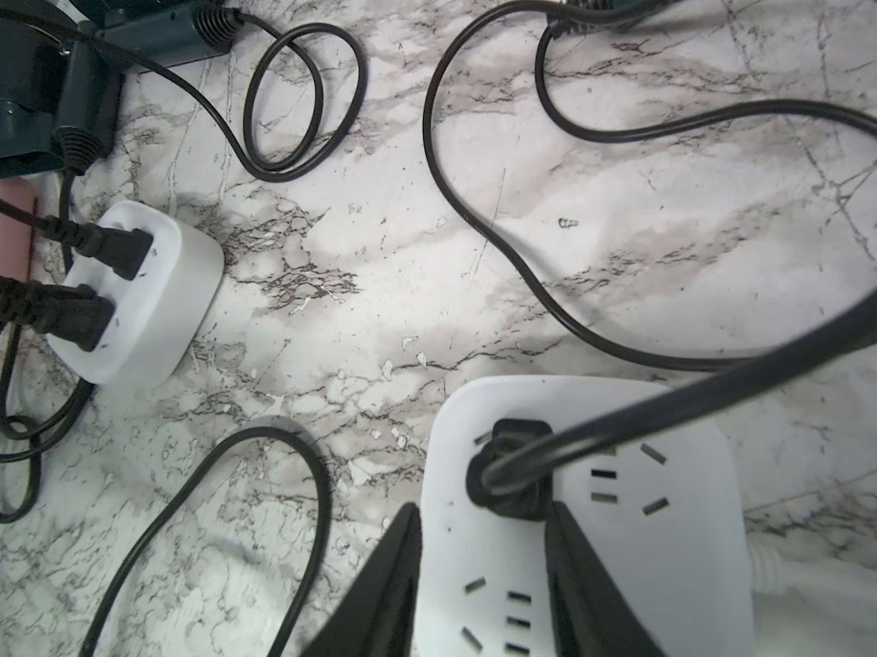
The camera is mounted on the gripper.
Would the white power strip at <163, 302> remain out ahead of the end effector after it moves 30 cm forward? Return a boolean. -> false
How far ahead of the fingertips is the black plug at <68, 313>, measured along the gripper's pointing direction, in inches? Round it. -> roughly 5 in
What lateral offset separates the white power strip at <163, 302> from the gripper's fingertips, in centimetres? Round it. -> left: 18 cm
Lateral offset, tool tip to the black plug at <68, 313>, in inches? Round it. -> left: 9 in
